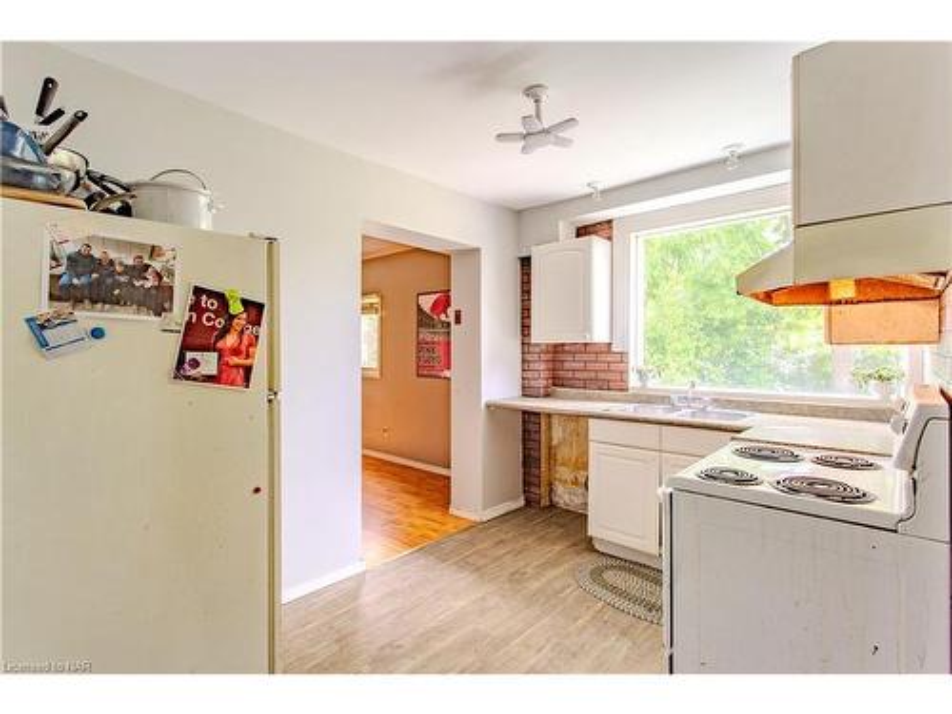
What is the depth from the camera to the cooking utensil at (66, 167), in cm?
131.6
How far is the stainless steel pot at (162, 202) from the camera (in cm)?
139.8
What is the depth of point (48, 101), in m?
1.369
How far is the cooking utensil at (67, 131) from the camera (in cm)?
129.3
